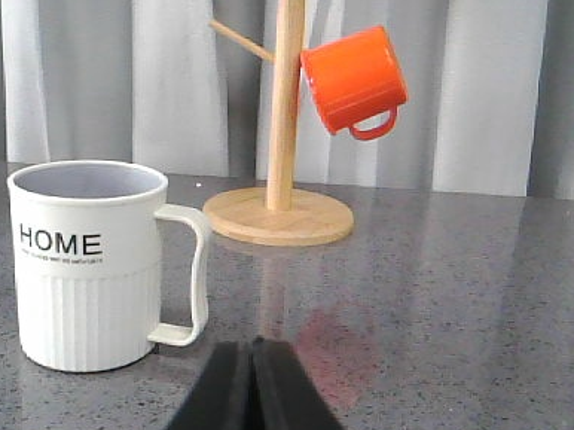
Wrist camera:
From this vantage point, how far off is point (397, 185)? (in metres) It's 0.782 metres away.
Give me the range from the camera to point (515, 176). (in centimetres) I'd say 75.8 centimetres.
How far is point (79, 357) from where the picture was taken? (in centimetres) 37.7 centimetres.
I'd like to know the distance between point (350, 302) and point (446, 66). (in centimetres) Around 33.7 centimetres, point to point.
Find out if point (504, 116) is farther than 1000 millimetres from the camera nope
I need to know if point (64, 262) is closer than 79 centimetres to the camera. yep
